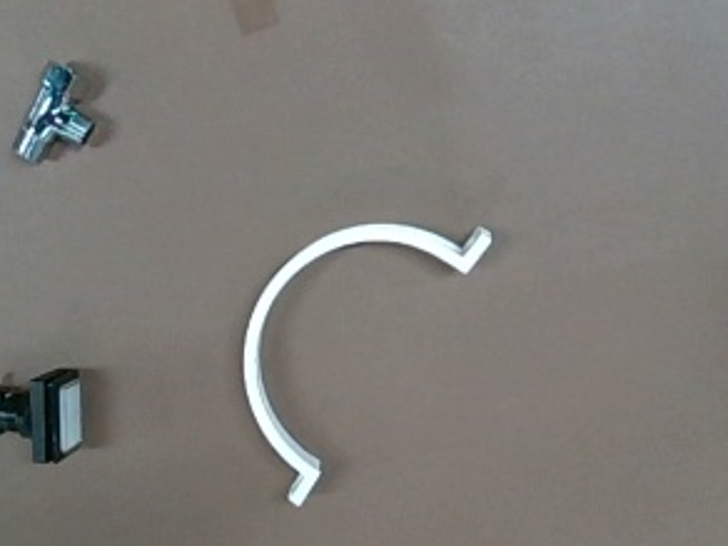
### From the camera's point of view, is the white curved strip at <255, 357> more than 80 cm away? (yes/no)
No.

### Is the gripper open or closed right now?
Can't tell; no gripper is clearly visible

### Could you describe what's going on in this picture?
A few separate objects lie spread out on a plain brownish surface. A white, C-shaped piece with bent ends sits near the middle, with a shiny T-shaped metal fitting at the upper left. A black part with a pale rectangular face is partly cut off at the left edge.

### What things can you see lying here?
White curved piece, shiny metal T-shaped fitting, black part with a pale rectangular face

